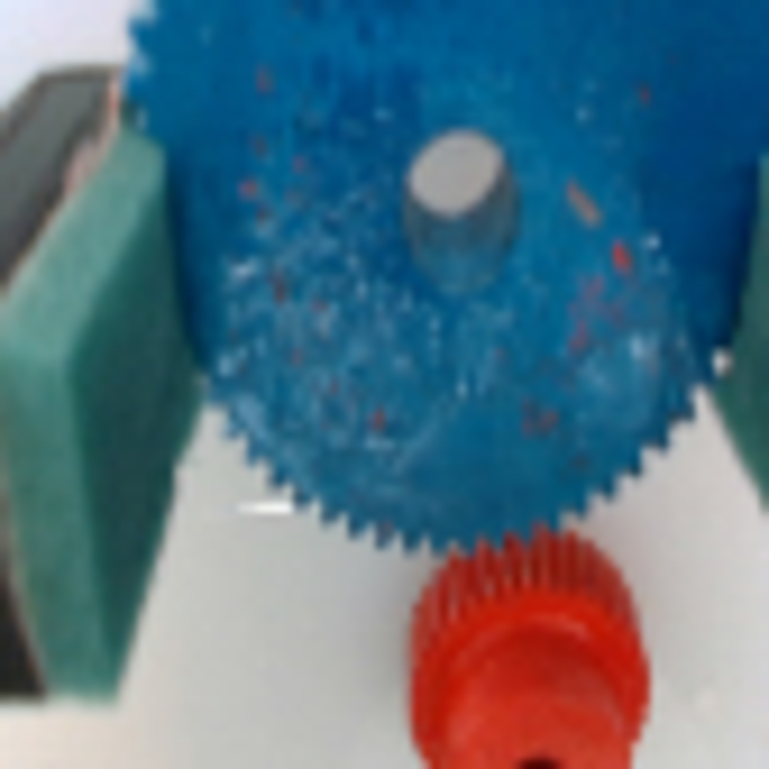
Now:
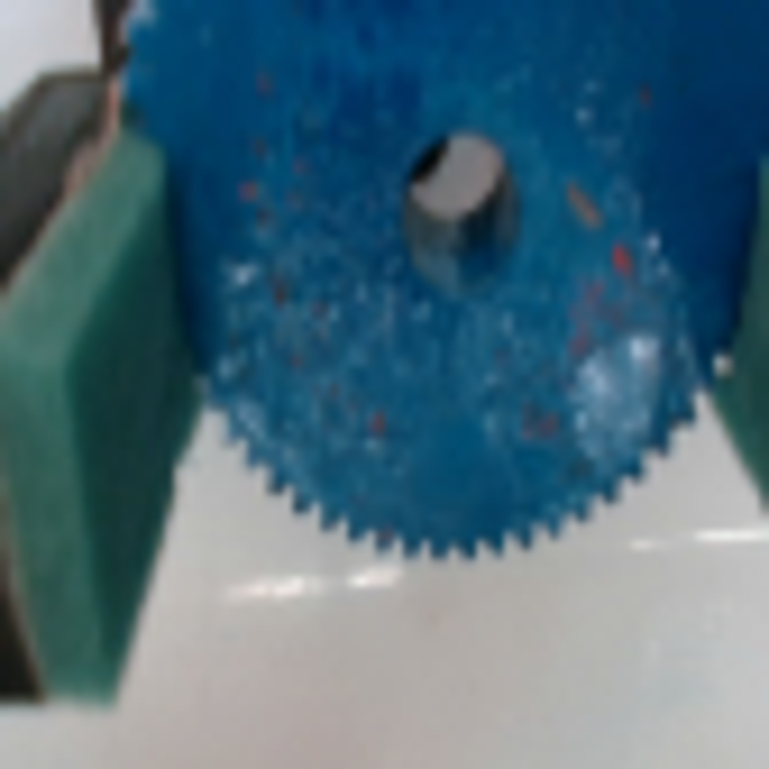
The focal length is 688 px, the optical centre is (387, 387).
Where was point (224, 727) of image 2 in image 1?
out of view
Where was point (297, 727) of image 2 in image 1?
out of view
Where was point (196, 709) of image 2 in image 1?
out of view
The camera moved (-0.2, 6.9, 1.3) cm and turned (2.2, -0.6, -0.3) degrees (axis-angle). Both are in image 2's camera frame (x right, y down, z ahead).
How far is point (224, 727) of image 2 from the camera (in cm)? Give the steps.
In image 1: out of view, so can't triangulate
Depth ≈ 35.3 cm
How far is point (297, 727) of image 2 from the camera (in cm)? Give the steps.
In image 1: out of view, so can't triangulate
Depth ≈ 35.0 cm
